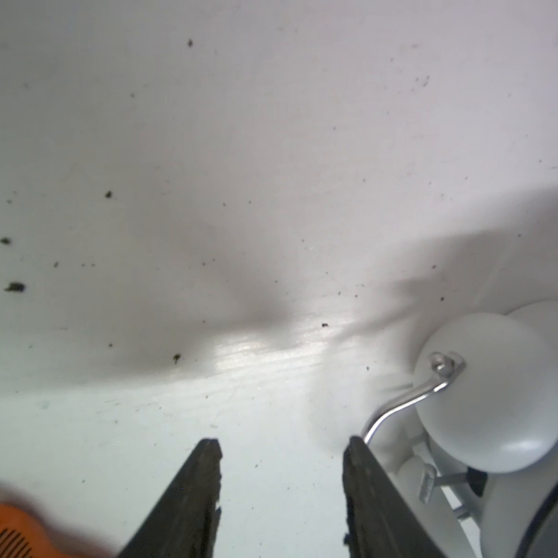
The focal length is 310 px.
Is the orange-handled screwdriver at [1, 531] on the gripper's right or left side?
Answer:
left
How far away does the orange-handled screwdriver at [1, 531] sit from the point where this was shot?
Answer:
around 0.106 meters
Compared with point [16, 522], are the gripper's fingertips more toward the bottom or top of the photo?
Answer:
top
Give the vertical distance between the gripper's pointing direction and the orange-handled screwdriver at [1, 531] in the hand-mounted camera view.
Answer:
down: 0.033 meters
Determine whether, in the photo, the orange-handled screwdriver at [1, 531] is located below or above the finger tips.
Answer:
below
